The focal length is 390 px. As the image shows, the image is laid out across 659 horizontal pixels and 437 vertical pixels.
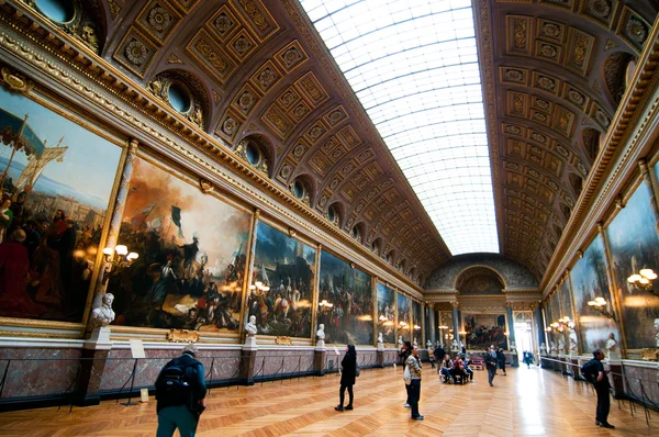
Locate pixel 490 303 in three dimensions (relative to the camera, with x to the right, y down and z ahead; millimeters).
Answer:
(17808, 9421, 42781)

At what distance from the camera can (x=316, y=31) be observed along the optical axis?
1354 cm

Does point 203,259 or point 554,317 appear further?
point 554,317

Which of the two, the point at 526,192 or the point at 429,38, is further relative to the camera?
the point at 526,192

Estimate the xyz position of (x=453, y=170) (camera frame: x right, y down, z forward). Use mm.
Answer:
(8441, -3264, 26406)

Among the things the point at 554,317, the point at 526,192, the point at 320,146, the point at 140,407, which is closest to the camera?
the point at 140,407

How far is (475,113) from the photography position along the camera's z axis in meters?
19.8

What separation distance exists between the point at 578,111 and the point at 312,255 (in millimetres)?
12966

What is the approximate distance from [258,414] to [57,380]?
14.4 ft

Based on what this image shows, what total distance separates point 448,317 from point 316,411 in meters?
37.8

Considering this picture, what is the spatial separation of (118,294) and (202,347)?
3454 millimetres

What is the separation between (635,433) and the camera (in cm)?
754

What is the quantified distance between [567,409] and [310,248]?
12646 millimetres

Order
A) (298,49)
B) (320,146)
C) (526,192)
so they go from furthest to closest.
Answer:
(526,192), (320,146), (298,49)

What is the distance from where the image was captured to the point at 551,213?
23.3m

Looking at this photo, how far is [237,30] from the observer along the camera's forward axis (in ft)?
41.7

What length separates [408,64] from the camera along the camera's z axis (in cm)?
1655

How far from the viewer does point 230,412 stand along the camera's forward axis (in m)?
8.36

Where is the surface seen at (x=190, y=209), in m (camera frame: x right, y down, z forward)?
(-4.54, -0.30, 12.62)

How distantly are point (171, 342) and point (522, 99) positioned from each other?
610 inches

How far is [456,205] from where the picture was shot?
31.9 metres

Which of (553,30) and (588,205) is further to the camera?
(588,205)

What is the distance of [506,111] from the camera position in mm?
16734
